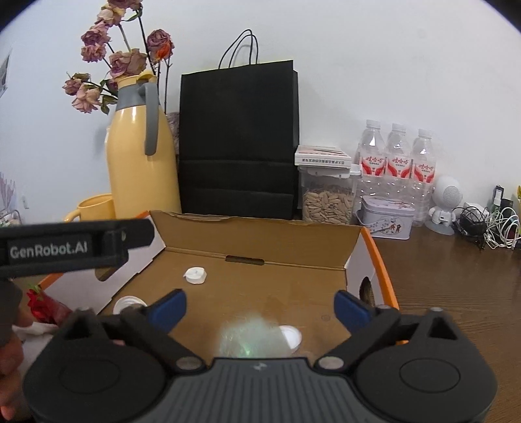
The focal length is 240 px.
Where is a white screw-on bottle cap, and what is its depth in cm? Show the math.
Position in the image: (196, 275)
Edges: (183, 275), (206, 275)
Size in the image = 206 - 183 = 23 px
Actual size ≈ 3.0 cm
Depth = focal length * actual size / size in the image = 240 * 3.0 / 23 = 31.3 cm
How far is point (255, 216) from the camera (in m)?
0.49
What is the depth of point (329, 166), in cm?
38.3
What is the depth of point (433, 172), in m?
0.42
